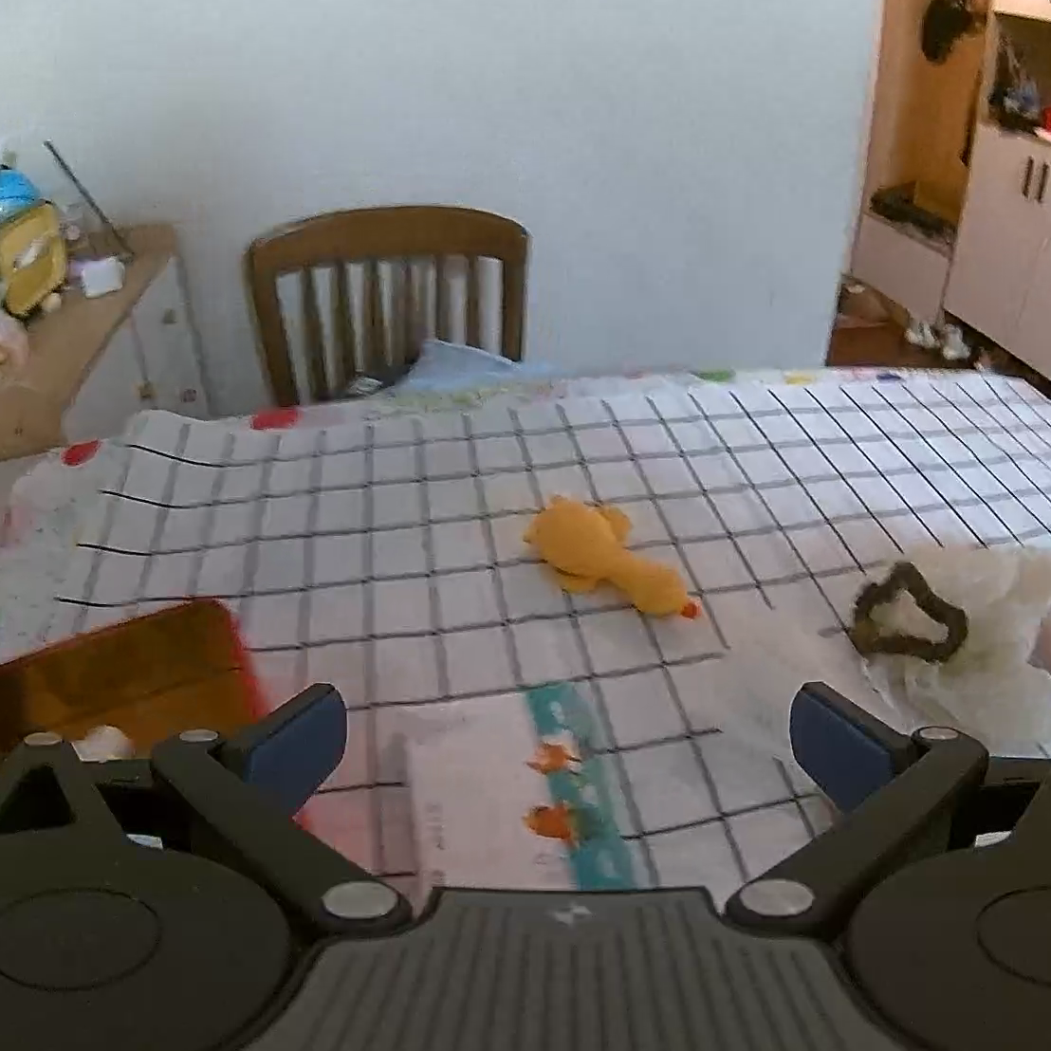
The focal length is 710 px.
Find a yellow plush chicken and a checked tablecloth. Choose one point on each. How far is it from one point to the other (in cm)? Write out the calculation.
Yellow plush chicken: pixel (606, 559), depth: about 41.1 cm
Checked tablecloth: pixel (673, 459), depth: about 53.0 cm
Difference in the image plane: about 8.9 cm
Depth difference = 53.0 - 41.1 = 11.9 cm
Total distance = sqrt(difference in the image plane^2 + depth difference^2) = sqrt(8.9^2 + 11.9^2) = 14.9 cm
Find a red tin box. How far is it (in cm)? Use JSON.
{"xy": [94, 687], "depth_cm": 30.5}
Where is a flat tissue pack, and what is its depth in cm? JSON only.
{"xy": [521, 791], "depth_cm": 28.9}
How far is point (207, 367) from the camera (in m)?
1.14
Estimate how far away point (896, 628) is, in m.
0.37
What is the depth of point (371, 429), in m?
0.55
